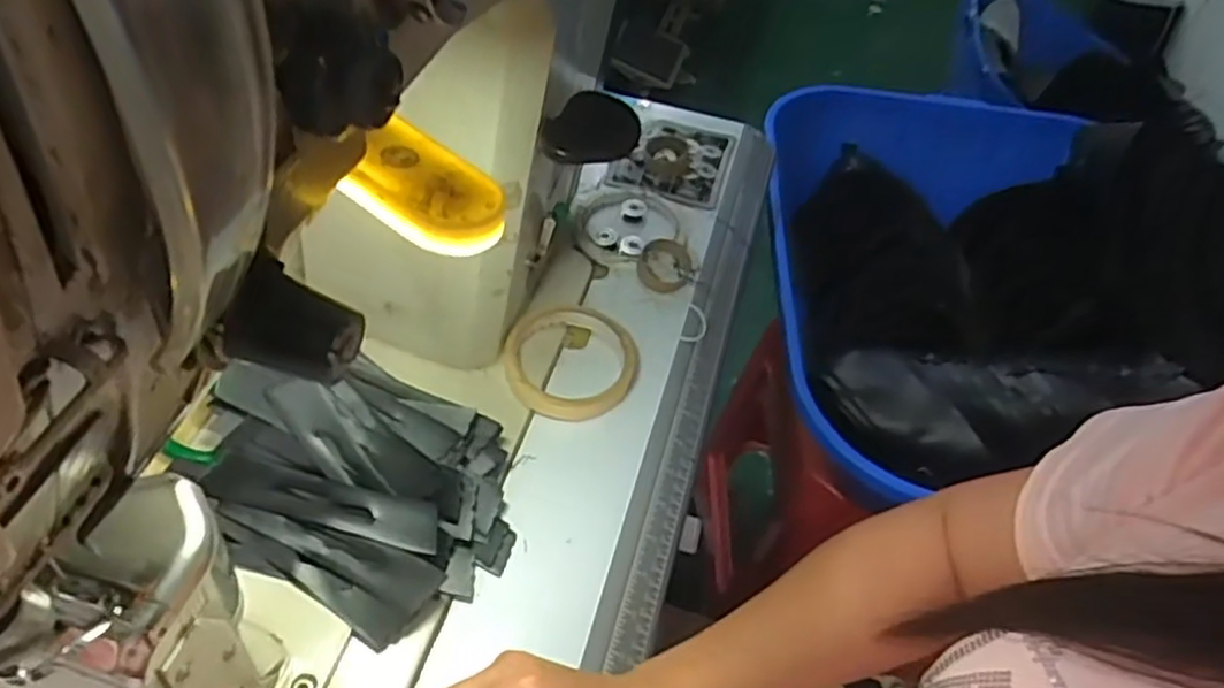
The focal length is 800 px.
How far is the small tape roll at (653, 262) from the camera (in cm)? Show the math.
Edge pixels: (636, 270), (695, 270)
Physical size: about 4.6 cm
Size in pixels = 695 - 636 = 59 px
Distance = focal length * physical size / size in pixels = 800 * 4.6 / 59 = 62.4 cm
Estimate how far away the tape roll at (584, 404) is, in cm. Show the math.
Edge pixels: (501, 361), (639, 361)
Physical size: about 9.7 cm
Size in pixels = 639 - 501 = 138 px
Distance = focal length * physical size / size in pixels = 800 * 9.7 / 138 = 56.2 cm
